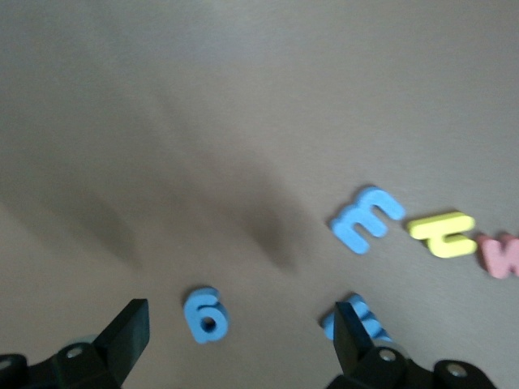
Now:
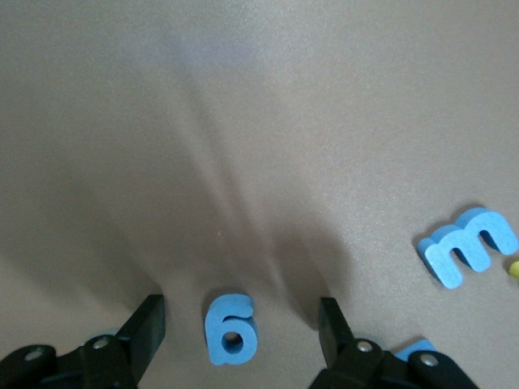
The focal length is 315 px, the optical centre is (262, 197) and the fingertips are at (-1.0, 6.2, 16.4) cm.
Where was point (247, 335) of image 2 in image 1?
[218, 318]
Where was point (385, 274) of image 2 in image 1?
[310, 251]
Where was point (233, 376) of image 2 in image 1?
[215, 349]
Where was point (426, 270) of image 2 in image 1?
[339, 243]
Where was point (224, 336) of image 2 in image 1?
[201, 321]
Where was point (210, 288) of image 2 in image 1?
[184, 287]
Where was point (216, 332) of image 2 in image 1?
[194, 319]
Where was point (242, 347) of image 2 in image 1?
[216, 327]
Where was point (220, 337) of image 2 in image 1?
[198, 322]
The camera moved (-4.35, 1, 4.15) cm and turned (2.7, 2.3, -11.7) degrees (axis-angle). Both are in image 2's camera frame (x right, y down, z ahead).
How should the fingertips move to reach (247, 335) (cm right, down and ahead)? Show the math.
In image 1: (218, 318)
Lens distortion: small
Corrected for the turn = (218, 318) rotated by (-2.7, -2.3, 11.7) degrees = (178, 323)
Parallax in x = 178 - 247 = -69 px
Pixels from centre = 178 - 262 = -84 px
Depth = (focal length · move right - pixels from centre · move ahead) / parallax = (315 · (-4.35) - (-84) · 4.15) / (-69) = (-1370.25 - (-348.6)) / (-69) = -1021.65 / (-69) = 14.8 cm
Right of the camera = (x - centre x) · depth / focal length = (247 - 262) · 14.8 / 315 = -0.7 cm
Down from the camera = (y - centre y) · depth / focal length = (335 - 197) · 14.8 / 315 = 6.5 cm
Offset = (right, down, depth) - fingertips = (-0.7, 6.5, 14.8) - (-1.0, 6.2, 16.4) = (0.3, 0.3, -1.6) cm
If I closed now, would that point be between the fingertips? yes
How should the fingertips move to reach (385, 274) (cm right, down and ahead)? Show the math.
In image 1: (310, 251)
Lens distortion: small
Corrected for the turn = (310, 251) rotated by (-2.7, -2.3, 11.7) degrees = (284, 273)
Parallax in x = 284 - 385 = -101 px
Pixels from centre = 284 - 262 = 22 px
Depth = (focal length · move right - pixels from centre · move ahead) / parallax = (315 · (-4.35) - 22 · 4.15) / (-101) = (-1370.25 - 91.3) / (-101) = -1461.55 / (-101) = 14.5 cm
Right of the camera = (x - centre x) · depth / focal length = (385 - 262) · 14.5 / 315 = 5.7 cm
Down from the camera = (y - centre y) · depth / focal length = (274 - 197) · 14.5 / 315 = 3.5 cm
Offset = (right, down, depth) - fingertips = (5.7, 3.5, 14.5) - (-1.0, 6.2, 16.4) = (6.7, -2.7, -1.9) cm
If I closed now, would that point be between the fingertips? no
